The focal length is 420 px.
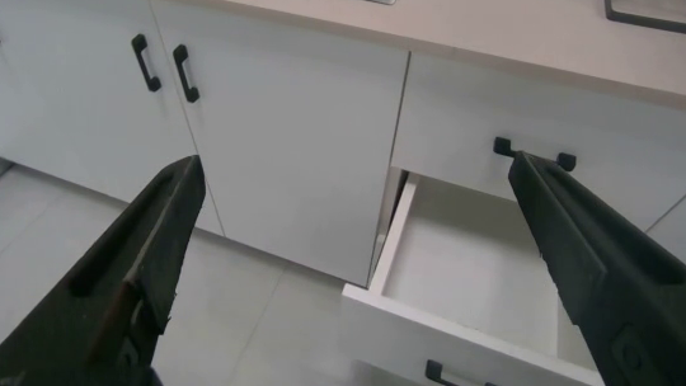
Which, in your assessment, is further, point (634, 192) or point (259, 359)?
point (259, 359)

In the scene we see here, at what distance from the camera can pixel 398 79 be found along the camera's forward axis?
1.845 feet

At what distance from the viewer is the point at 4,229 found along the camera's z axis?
1194 millimetres

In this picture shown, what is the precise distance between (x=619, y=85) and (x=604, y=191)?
0.588ft

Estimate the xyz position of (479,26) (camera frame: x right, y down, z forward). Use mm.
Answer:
(171, -212, 530)

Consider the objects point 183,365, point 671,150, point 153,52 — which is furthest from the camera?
point 183,365

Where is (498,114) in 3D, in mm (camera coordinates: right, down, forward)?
(202, -103, 554)

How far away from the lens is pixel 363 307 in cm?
54.7

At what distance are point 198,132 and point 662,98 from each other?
2.335 ft

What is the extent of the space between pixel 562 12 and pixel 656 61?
0.135 m

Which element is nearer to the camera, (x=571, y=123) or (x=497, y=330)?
(x=571, y=123)

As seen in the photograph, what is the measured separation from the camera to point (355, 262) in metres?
0.967

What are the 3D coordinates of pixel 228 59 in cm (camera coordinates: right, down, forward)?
(-17.9, -20.6, 63.1)

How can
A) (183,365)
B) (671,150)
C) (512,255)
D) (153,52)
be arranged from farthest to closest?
(183,365), (512,255), (153,52), (671,150)

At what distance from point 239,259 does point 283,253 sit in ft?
0.625

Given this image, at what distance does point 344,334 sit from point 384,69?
389 mm

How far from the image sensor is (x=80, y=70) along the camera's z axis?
77.6 centimetres

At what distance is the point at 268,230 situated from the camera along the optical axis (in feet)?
3.241

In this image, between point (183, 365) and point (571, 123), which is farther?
point (183, 365)

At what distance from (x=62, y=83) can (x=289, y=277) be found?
703 mm

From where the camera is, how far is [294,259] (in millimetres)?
1056

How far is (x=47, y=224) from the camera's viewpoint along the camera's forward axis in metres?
1.209

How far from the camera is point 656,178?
548 mm
